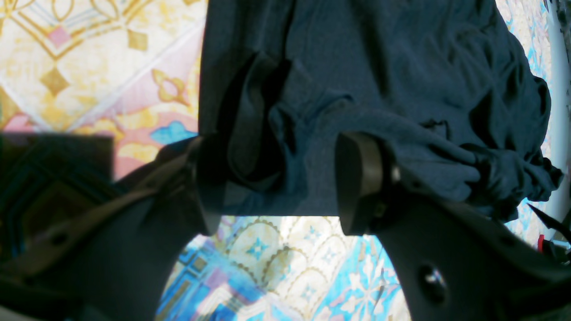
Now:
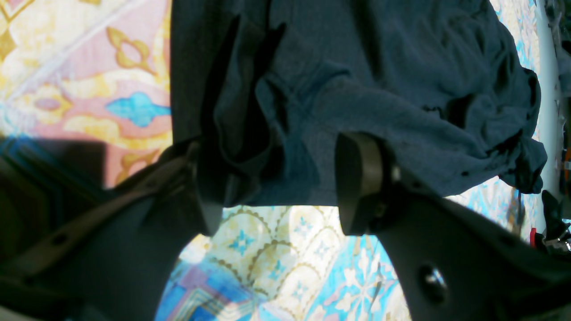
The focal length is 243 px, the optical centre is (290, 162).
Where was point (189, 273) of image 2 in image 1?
[213, 275]
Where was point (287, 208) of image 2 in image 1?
[298, 218]
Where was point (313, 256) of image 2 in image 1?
[320, 261]
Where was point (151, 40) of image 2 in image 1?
[186, 77]
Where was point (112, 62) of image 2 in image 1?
[155, 97]
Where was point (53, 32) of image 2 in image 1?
[110, 75]
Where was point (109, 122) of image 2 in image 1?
[152, 148]
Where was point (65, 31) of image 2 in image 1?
[119, 74]
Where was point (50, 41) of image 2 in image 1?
[107, 83]
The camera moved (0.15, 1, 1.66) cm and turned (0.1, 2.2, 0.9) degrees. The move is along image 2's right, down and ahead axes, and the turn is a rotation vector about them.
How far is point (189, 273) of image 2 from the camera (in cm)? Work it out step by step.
Match in image 1: (213, 275)
Lens distortion: small
Corrected for the turn = (213, 275) rotated by (-0.1, -2.2, -0.9) degrees = (204, 278)
Parallax in x = 204 - 189 = 15 px
Pixels from centre = 204 - 290 = -86 px
Depth = (focal length × move right - pixels from centre × move ahead) / parallax = (243 × 0.15 - (-86) × 1.66) / 15 = (36.45 - (-142.76)) / 15 = 179.21 / 15 = 11.9 cm
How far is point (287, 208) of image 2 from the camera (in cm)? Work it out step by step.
Match in image 1: (298, 218)
Lens distortion: small
Corrected for the turn = (298, 218) rotated by (-0.1, -2.2, -0.9) degrees = (290, 218)
Parallax in y = 218 - 208 = 10 px
Pixels from centre = 218 - 162 = 56 px
Depth = (focal length × move down - pixels from centre × move ahead) / parallax = (243 × 1 - 56 × 1.66) / 10 = (243 - 92.96) / 10 = 150.04 / 10 = 15.0 cm
